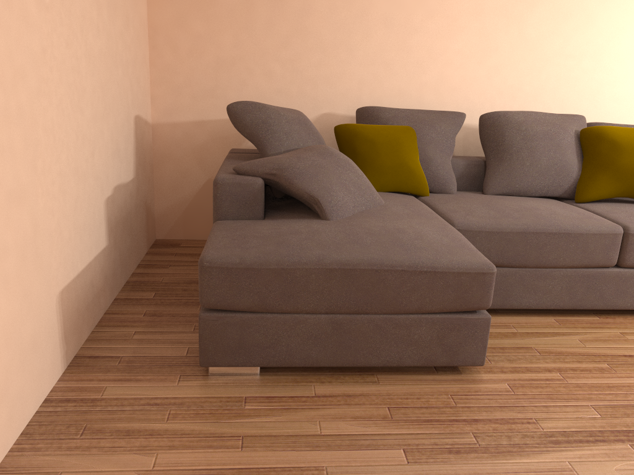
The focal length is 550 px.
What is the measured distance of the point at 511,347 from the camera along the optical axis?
2.76 metres

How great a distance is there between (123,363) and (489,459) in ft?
5.15

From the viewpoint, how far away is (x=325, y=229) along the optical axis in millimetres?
2556

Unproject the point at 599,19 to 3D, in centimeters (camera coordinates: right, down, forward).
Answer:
(212, -164, 413)

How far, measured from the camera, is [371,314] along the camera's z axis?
2.35 meters

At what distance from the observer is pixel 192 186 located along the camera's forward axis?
422 cm

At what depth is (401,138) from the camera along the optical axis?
362cm

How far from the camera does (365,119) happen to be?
3.90 metres

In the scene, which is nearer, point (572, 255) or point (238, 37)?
point (572, 255)

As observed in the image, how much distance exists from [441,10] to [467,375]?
276 centimetres

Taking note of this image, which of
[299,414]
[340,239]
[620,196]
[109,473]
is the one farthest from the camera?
[620,196]

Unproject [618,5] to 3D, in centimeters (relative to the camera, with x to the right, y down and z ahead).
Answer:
(225, -173, 411)

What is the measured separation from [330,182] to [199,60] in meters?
1.78

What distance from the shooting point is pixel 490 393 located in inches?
92.3

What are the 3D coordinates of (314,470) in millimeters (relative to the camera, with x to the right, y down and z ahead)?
(-7, 779, 1835)

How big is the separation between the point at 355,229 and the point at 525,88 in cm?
245

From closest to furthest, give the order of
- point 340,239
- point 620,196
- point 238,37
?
point 340,239, point 620,196, point 238,37

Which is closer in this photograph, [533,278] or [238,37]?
[533,278]

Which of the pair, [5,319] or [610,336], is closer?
[5,319]

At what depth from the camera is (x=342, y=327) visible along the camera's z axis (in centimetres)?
235

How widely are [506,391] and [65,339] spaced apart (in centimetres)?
192

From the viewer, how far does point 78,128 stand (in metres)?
2.50

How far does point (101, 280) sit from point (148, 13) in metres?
2.04
